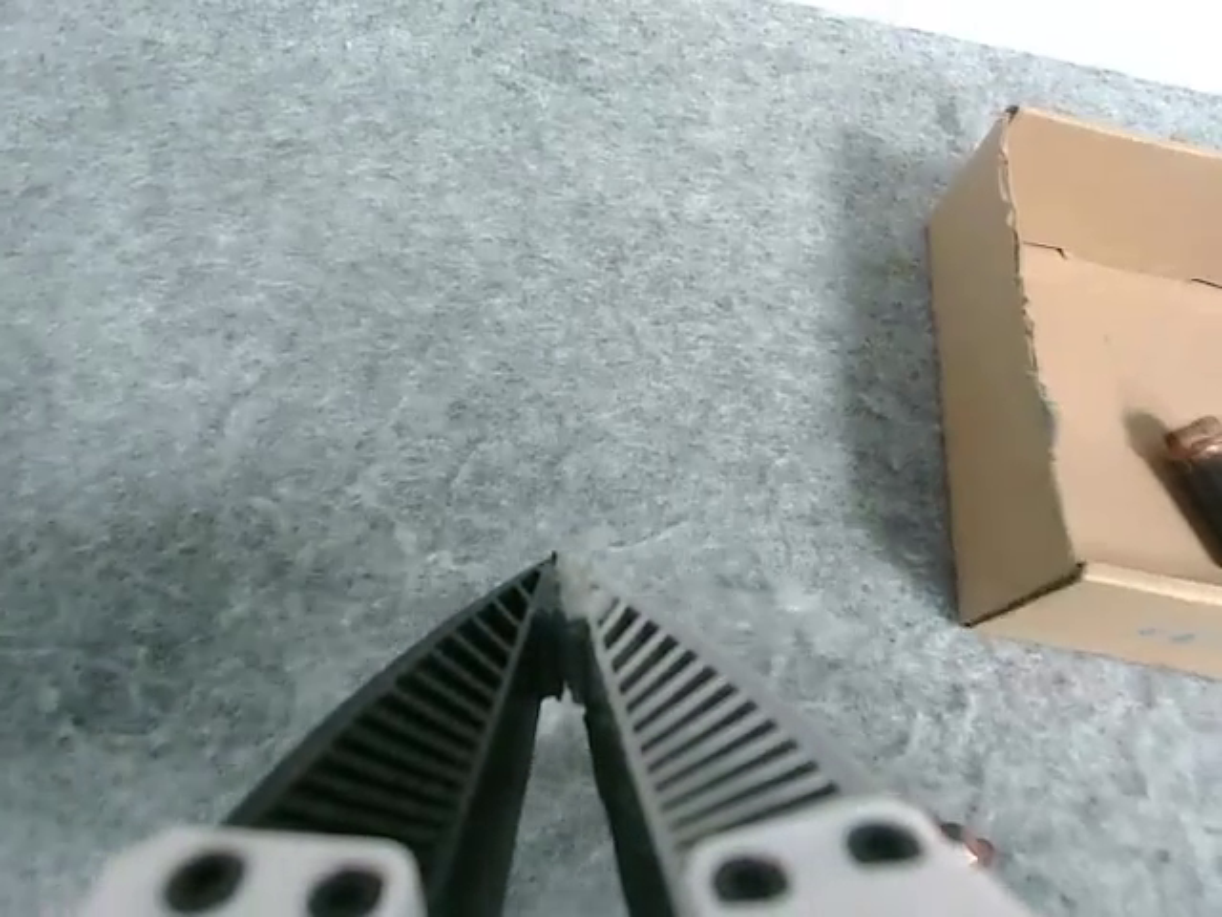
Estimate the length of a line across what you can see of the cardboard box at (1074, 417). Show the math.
Real size ≈ 15.6 cm
Edge pixels: (1074, 119), (1074, 650)
Size in pixels = 650 − 119 = 531 px
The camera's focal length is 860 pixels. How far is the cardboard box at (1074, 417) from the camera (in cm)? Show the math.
Depth = focal length × real size ÷ size in pixels = 860 × 15.6 ÷ 531 = 25.3 cm
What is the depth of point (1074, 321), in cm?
29.2
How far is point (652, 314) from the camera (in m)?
0.27
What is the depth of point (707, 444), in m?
0.25
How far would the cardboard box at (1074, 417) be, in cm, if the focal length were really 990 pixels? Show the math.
Depth = focal length × real size ÷ size in pixels = 990 × 15.6 ÷ 531 = 29.1 cm
